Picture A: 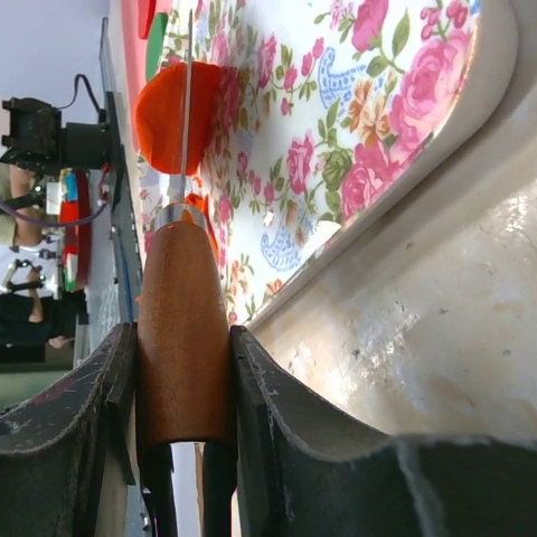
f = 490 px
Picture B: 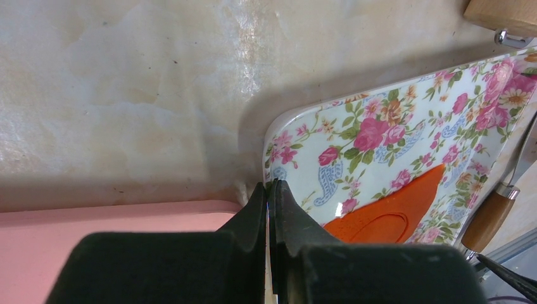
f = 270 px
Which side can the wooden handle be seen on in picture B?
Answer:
right
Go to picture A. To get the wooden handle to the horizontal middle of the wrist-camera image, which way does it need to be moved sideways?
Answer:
right
